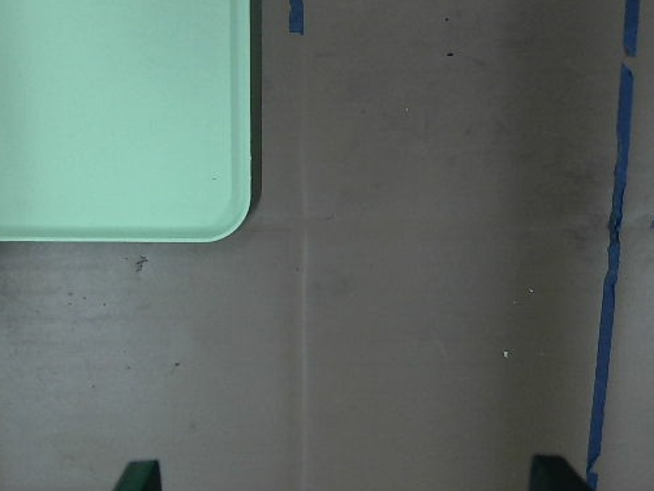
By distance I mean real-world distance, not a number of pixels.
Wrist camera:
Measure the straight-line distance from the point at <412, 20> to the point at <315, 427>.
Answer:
about 313 mm
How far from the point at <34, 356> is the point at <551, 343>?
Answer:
about 398 mm
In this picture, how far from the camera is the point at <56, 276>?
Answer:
about 440 mm
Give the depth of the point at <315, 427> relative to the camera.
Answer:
about 476 mm
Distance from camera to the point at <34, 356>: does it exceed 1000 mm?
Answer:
no
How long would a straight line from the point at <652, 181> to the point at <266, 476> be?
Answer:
about 371 mm
